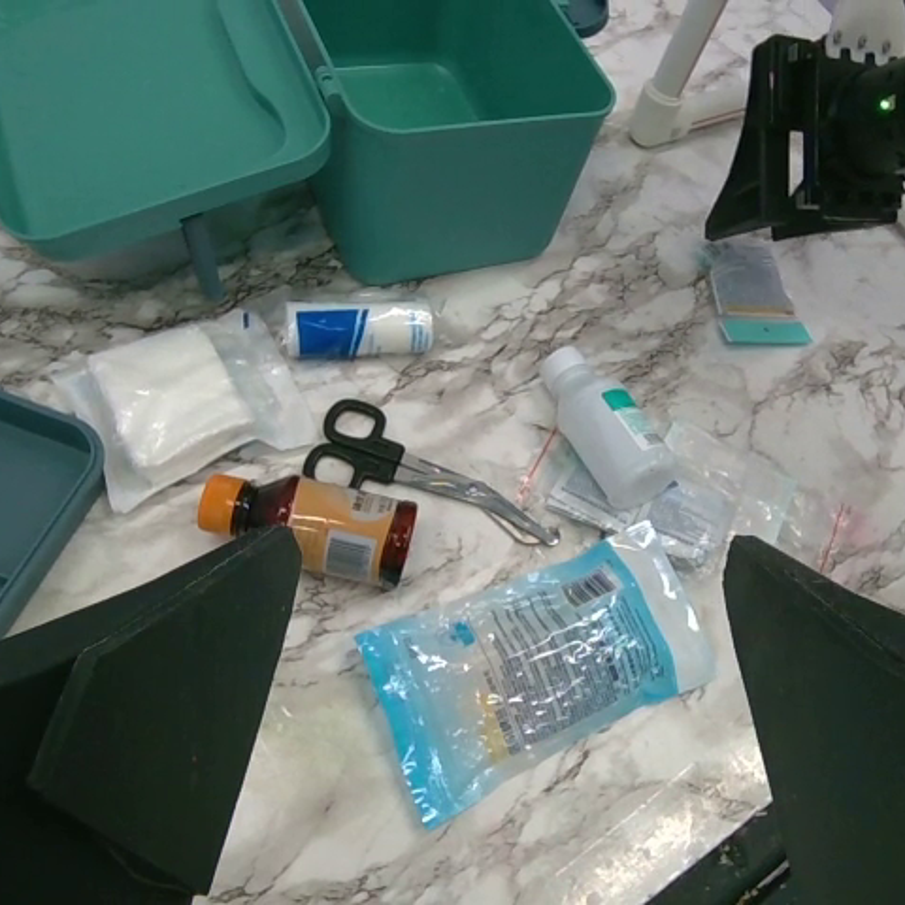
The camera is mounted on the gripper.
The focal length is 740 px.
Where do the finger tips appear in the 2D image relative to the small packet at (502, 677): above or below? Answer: above
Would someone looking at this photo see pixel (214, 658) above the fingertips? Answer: no
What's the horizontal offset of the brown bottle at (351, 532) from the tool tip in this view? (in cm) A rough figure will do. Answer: 8 cm left
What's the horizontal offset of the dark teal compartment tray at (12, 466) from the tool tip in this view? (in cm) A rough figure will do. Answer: 25 cm left
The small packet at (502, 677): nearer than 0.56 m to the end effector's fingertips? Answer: yes
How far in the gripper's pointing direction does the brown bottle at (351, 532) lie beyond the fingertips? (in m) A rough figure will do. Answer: 0.12 m
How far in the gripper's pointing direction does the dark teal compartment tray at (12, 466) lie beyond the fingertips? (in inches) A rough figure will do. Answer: 6 in
